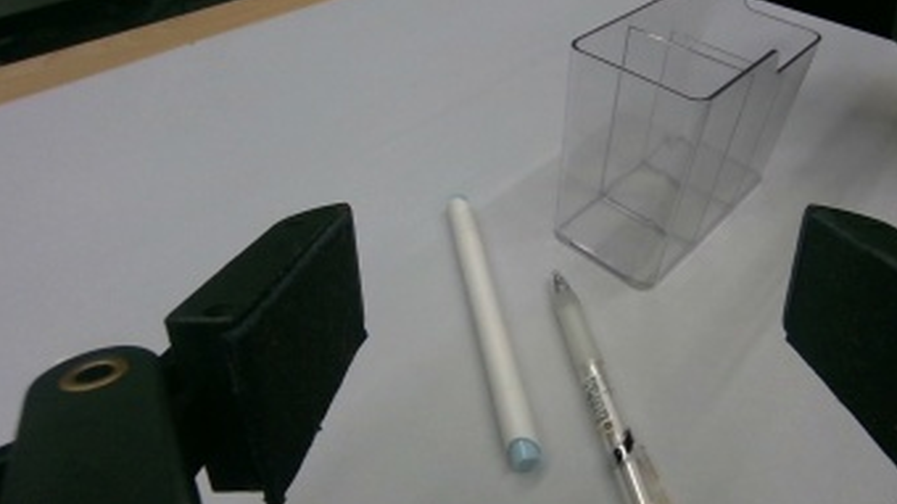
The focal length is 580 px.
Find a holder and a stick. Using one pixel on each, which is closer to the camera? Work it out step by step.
Holder: pixel (679, 125), depth ≈ 21.0 cm
Stick: pixel (494, 336), depth ≈ 23.7 cm
Comparison: 21.0 < 23.7
Closer to the camera: holder
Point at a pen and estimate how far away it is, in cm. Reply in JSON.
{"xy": [621, 428], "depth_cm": 21.3}
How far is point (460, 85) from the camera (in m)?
0.396
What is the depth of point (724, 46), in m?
0.306
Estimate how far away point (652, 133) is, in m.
0.220
